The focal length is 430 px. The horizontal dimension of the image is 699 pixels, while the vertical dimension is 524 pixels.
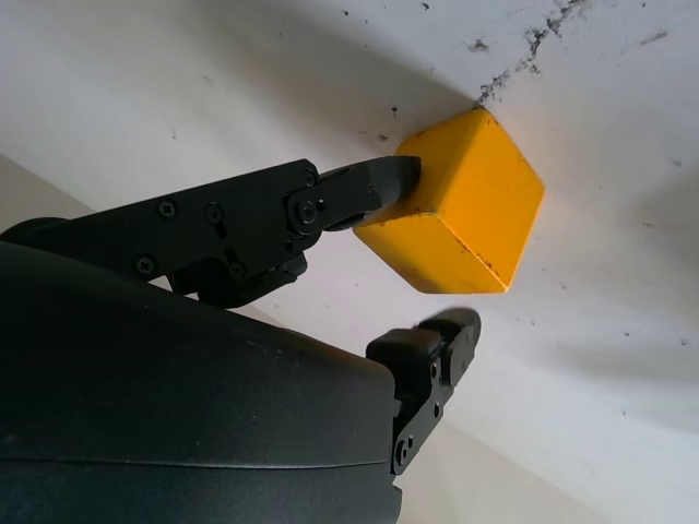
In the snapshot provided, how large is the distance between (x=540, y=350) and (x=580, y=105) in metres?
0.18

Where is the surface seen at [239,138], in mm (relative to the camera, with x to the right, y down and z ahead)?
(-70, -73, 251)

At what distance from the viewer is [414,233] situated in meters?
0.15

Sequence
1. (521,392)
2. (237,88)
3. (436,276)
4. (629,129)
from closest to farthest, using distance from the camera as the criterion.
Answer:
(629,129) < (436,276) < (237,88) < (521,392)

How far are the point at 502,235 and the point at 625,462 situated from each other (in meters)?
0.33

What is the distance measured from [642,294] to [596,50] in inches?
4.38

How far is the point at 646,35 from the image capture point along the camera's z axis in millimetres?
109

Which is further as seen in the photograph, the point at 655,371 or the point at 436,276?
the point at 655,371

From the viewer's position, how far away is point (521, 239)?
6.09 inches

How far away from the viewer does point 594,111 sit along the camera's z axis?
0.13 meters

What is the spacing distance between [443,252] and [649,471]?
1.103 ft

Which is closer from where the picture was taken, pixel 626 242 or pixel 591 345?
pixel 626 242

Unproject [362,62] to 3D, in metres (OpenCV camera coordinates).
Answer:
(0.001, -0.076, 0.161)

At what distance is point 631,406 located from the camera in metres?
0.27

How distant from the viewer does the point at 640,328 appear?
0.20 m

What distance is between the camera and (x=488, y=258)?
0.474ft

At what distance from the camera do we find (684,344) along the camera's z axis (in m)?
0.19

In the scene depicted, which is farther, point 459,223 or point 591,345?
point 591,345

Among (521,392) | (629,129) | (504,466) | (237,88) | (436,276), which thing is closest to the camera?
(629,129)

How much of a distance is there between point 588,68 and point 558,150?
0.03 meters

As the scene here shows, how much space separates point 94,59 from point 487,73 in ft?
0.80

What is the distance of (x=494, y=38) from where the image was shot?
129mm

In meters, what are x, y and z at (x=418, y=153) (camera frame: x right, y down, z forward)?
(0.023, -0.042, 0.165)
